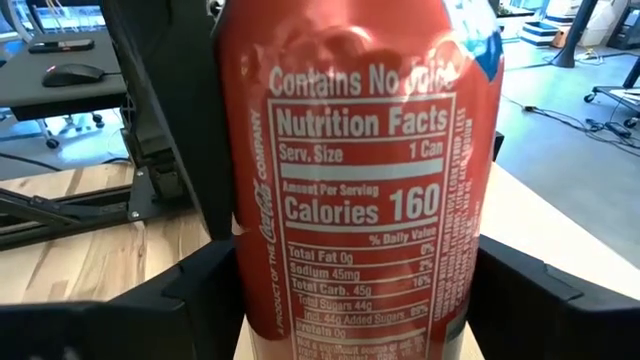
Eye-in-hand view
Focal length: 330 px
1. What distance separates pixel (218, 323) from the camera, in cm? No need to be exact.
7cm, roughly.
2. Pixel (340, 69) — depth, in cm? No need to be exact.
I'd say 5cm.
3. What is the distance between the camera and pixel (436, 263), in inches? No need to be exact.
Somewhere near 3in.
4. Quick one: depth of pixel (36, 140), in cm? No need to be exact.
It's 220cm away.
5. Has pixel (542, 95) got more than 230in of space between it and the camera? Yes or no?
no
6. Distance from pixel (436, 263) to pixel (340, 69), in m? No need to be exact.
About 0.04m, straight-line.
